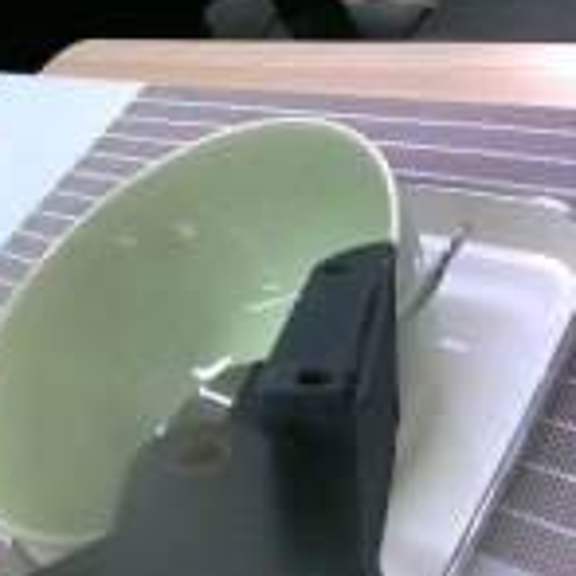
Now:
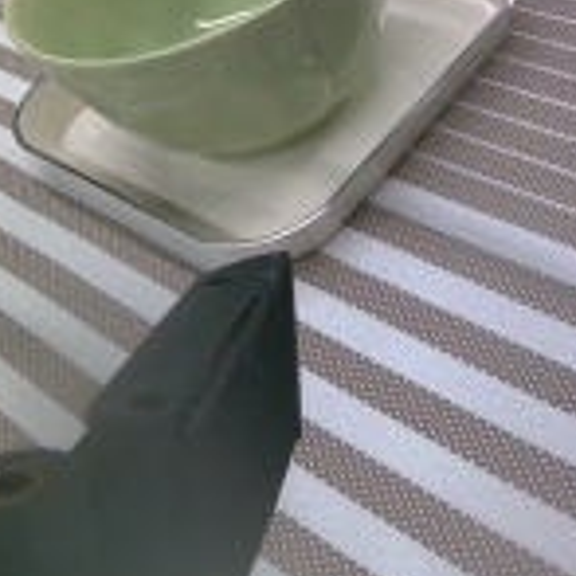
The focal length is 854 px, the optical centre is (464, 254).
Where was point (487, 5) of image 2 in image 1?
[559, 272]
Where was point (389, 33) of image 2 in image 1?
[444, 322]
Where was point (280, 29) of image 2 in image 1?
hidden
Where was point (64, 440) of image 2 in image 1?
out of view
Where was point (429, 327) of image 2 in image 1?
out of view
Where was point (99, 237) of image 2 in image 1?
out of view
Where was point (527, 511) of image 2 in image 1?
out of view
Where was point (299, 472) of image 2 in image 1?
out of view
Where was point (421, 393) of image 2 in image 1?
out of view
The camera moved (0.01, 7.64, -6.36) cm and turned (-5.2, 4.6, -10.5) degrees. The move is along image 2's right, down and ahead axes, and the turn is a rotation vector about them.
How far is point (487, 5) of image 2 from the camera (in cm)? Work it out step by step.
Match in image 1: (559, 272)
Lens distortion: small
Without the rotation = (559, 272) rotated by (5.2, -4.6, 10.5) degrees = (493, 206)
Disparity in y = 206 − 5 = 201 px
Pixels from centre = 206 − 254 = -48 px
Depth = (focal length × move down − pixels from centre × move ahead) ÷ disparity = (854 × 7.64 − (-48) × (-6.36)) ÷ 201 = (6524.56 − 305.28) ÷ 201 = 6219.28 ÷ 201 = 30.9 cm
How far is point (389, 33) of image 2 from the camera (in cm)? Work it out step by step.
Match in image 1: (444, 322)
Lens distortion: small
Without the rotation = (444, 322) rotated by (5.2, -4.6, 10.5) degrees = (371, 234)
Disparity in y = 234 − 33 = 201 px
Pixels from centre = 234 − 254 = -20 px
Depth = (focal length × move down − pixels from centre × move ahead) ÷ disparity = (854 × 7.64 − (-20) × (-6.36)) ÷ 201 = (6524.56 − 127.2) ÷ 201 = 6397.36 ÷ 201 = 31.8 cm
